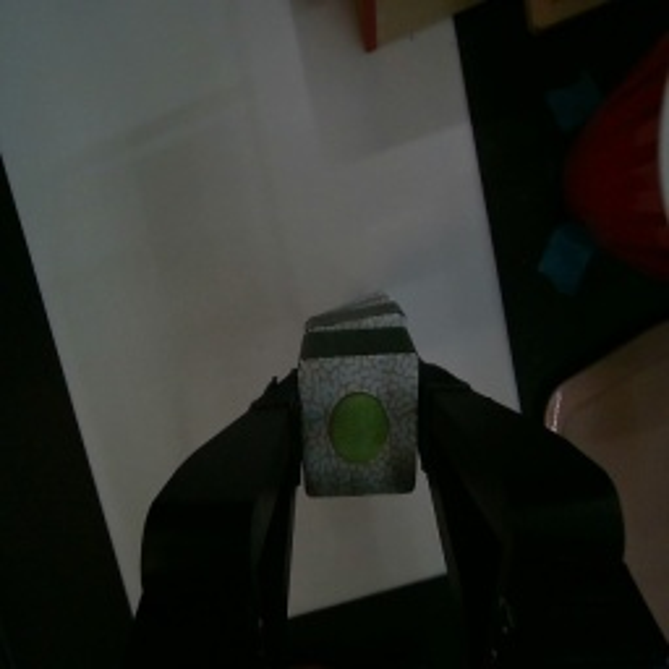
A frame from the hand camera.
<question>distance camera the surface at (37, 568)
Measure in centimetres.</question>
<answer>approx. 29.4 centimetres</answer>
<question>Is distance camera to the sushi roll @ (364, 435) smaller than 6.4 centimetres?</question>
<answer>no</answer>
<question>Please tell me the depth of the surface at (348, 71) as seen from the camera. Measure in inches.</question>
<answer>approx. 9.4 inches</answer>
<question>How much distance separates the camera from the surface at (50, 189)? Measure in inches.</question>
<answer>approx. 10.3 inches</answer>
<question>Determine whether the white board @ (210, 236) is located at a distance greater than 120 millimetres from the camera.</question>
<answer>yes</answer>
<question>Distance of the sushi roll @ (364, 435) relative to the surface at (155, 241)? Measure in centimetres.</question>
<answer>approx. 20.1 centimetres</answer>
